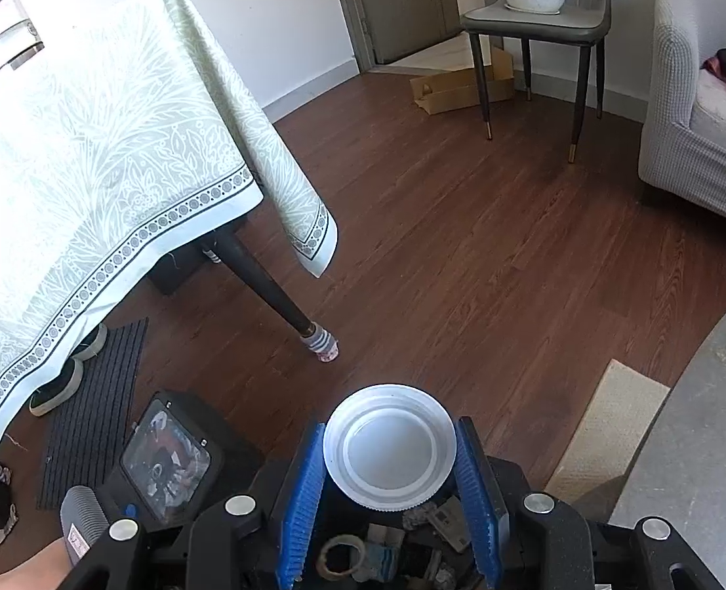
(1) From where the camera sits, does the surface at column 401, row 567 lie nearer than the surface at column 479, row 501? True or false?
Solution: False
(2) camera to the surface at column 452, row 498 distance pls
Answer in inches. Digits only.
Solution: 21.4
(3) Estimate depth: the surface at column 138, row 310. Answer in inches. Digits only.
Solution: 43.9
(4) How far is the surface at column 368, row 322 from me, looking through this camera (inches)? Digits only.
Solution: 33.9
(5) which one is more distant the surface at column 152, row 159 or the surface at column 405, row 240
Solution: surface at column 405, row 240
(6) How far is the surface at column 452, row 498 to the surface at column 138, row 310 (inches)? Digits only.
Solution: 41.1
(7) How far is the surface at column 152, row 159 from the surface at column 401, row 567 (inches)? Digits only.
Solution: 24.1
